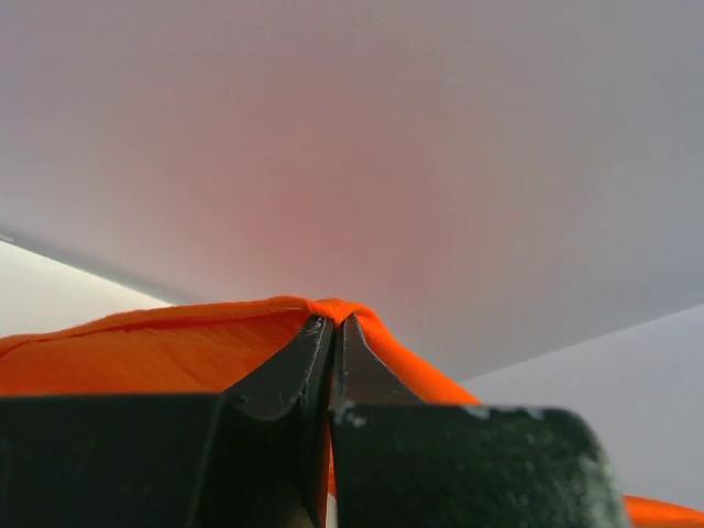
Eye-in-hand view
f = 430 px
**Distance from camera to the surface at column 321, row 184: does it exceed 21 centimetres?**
yes

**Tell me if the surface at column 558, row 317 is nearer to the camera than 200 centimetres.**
yes

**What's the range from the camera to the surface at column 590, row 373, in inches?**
about 36.7 inches

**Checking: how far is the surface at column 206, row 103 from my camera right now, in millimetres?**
about 390 millimetres

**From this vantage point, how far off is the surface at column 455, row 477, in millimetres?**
about 30 millimetres

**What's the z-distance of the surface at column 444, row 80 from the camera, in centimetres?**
about 39.0 centimetres

